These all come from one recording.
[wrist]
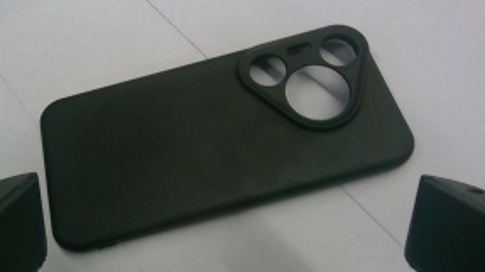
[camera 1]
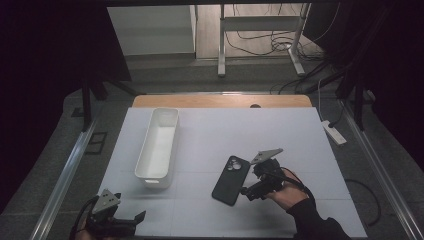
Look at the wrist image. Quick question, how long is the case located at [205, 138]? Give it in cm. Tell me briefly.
I'd guess 16.2 centimetres.
